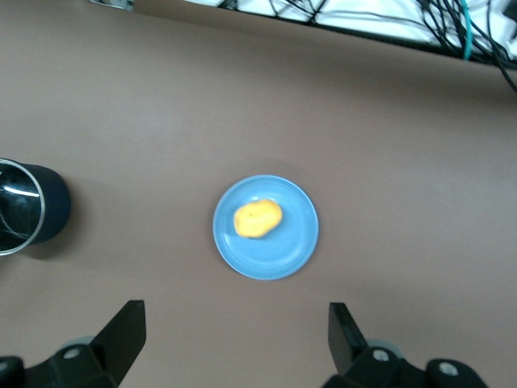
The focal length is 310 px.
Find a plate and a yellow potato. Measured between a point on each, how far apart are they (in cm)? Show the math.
Plate: pixel (273, 256), depth: about 61.2 cm
Yellow potato: pixel (257, 217), depth: about 56.7 cm
Offset across the image: about 8.5 cm
Depth offset = 61.2 - 56.7 = 4.5 cm
Distance = sqrt(offset across the image^2 + depth offset^2) = sqrt(8.5^2 + 4.5^2) = 9.6 cm
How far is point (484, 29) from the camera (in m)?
0.605
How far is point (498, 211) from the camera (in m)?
0.604
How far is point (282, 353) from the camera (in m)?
0.620
